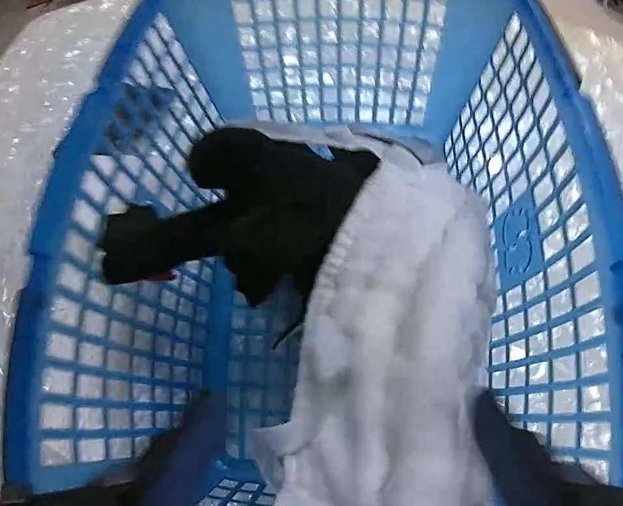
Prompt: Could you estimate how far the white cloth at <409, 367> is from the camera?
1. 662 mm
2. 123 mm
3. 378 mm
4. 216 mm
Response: 2

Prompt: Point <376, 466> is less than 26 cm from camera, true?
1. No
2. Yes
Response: 2

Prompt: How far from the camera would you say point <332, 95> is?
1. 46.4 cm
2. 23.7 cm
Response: 2

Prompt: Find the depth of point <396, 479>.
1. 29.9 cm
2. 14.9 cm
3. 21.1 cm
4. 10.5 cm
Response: 4

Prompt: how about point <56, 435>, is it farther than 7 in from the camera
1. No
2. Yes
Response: 1

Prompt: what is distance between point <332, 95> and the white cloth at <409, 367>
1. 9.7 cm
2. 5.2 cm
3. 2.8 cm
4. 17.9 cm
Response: 4

